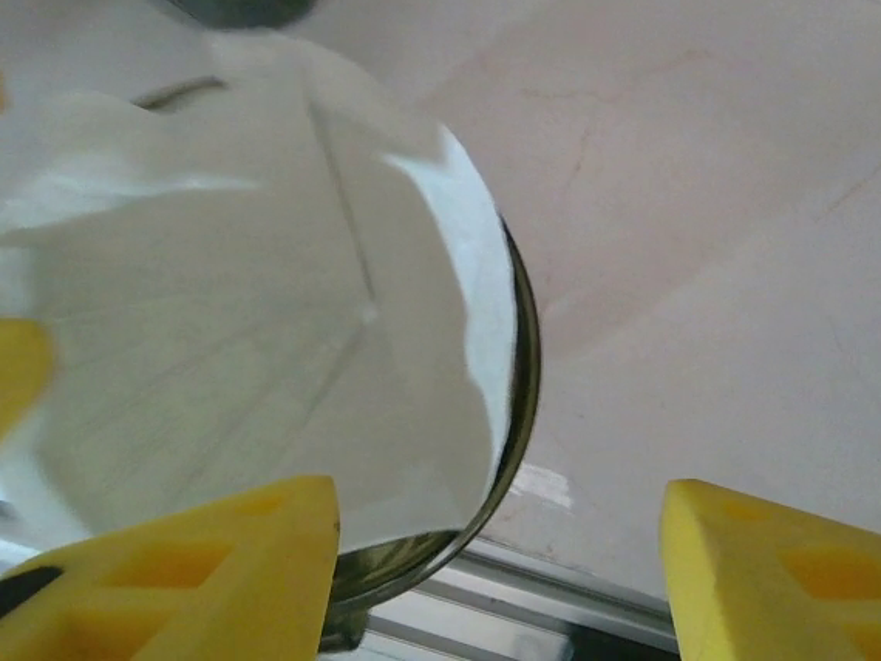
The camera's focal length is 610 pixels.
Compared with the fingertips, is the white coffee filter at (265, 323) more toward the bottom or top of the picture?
top

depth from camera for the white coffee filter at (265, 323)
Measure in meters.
0.129

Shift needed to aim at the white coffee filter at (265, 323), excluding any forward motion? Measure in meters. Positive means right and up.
-0.050, 0.008

